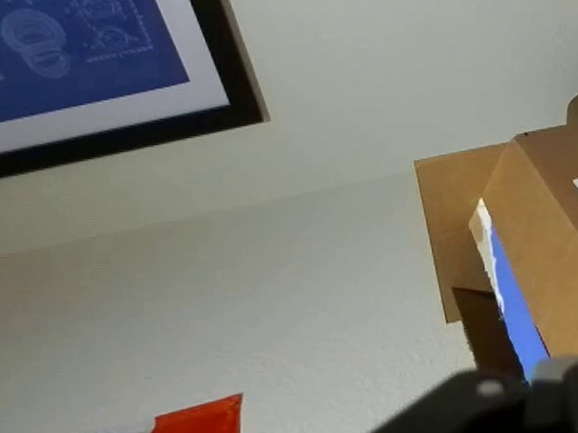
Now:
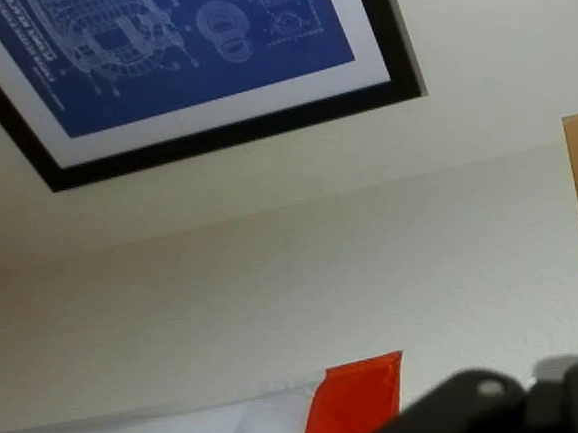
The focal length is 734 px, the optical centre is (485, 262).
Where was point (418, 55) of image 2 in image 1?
[259, 79]
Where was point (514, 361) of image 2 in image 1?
[364, 401]
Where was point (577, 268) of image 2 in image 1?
[427, 304]
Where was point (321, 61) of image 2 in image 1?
[150, 81]
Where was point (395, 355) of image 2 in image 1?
[235, 399]
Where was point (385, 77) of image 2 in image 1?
[223, 100]
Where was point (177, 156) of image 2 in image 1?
out of view
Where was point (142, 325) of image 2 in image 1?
out of view
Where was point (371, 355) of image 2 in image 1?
[207, 399]
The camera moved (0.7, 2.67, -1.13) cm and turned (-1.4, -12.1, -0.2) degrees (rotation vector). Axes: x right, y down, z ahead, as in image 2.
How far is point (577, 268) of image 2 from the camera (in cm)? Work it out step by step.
Same point in image 1: (427, 304)
Lens distortion: small
Corrected for the turn = (427, 304) rotated by (1.4, 12.1, 0.2) degrees = (583, 286)
Shift in y = 286 - 268 = 18 px
Pixels from centre = 286 - 262 = 24 px
Depth = (focal length · move down - pixels from centre · move ahead) / shift = (734 · 2.67 - 24 · (-1.13)) / 18 = (1959.78 - (-27.12)) / 18 = 1986.9 / 18 = 110.4 cm
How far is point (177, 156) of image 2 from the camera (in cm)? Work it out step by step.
Same point in image 1: out of view, so can't triangulate
Depth by eye ≈ 139.2 cm
